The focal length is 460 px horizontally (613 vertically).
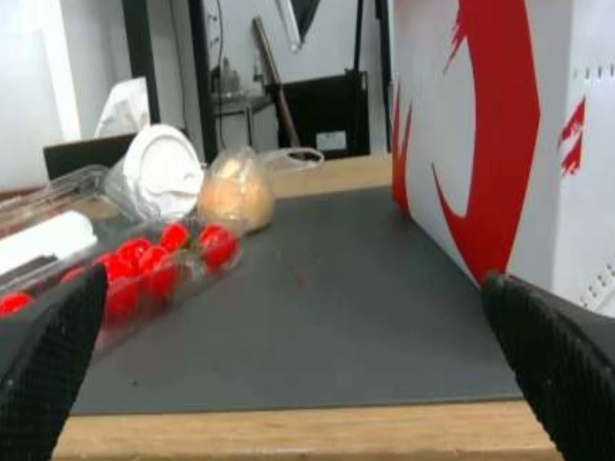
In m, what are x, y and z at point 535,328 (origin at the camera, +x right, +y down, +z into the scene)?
(0.050, 0.016, 0.106)

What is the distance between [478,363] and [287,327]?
0.352 ft

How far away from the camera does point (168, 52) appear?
110.4 centimetres

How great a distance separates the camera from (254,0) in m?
2.672

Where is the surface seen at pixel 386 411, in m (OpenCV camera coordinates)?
(0.034, 0.060, 0.204)

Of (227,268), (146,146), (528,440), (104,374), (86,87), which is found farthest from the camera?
(86,87)

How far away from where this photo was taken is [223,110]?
184.3cm

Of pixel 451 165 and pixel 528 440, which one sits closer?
pixel 528 440

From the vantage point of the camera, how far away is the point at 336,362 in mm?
241

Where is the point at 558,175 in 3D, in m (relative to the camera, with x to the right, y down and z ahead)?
(0.102, -0.017, 0.201)

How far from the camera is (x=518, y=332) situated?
11.2 cm

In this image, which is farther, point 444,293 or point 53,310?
point 444,293

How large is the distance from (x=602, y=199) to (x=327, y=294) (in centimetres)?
16.4

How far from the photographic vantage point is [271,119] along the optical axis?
9.164 ft

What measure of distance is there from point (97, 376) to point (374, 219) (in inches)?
11.55

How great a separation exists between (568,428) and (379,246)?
0.297 metres

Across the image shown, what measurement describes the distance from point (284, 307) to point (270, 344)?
0.044 metres

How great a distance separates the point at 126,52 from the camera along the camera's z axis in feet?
3.342

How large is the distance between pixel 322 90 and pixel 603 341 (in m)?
2.779

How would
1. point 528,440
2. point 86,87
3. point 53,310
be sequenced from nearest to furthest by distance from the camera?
point 53,310
point 528,440
point 86,87

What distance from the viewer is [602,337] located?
0.307 ft

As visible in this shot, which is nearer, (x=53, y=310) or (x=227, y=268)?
(x=53, y=310)

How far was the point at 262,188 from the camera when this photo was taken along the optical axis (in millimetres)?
464
